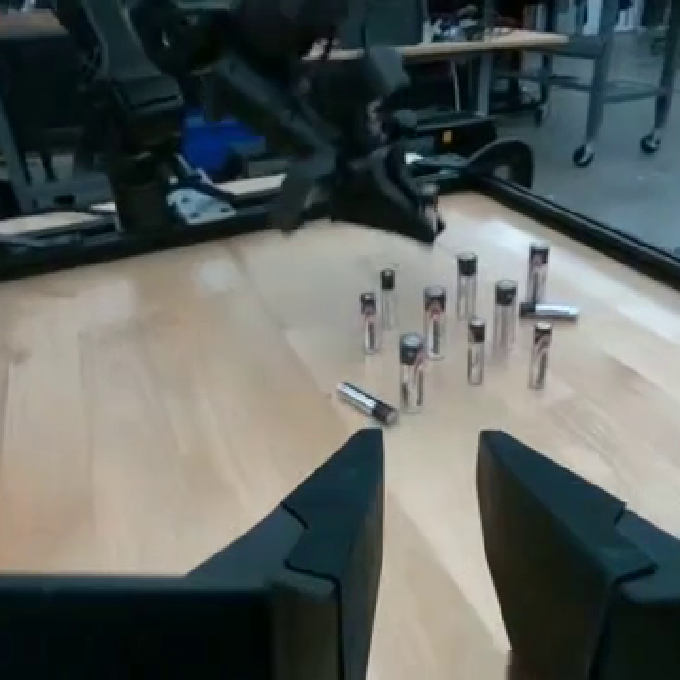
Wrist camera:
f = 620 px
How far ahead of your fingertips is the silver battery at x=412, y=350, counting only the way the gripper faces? 22.4 centimeters along the approach axis.
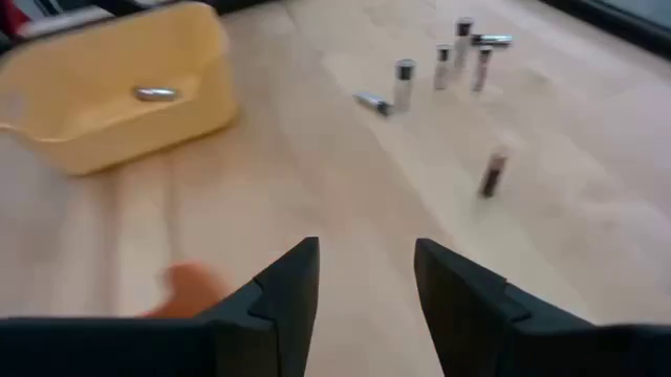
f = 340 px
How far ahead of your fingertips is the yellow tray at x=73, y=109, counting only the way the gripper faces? 28.6 centimeters along the approach axis.
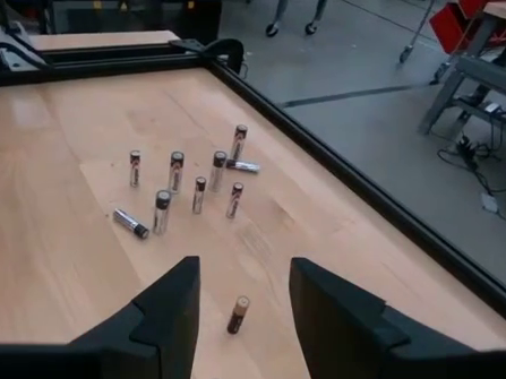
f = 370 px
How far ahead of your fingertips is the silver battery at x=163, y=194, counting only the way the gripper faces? 22.7 centimeters along the approach axis.
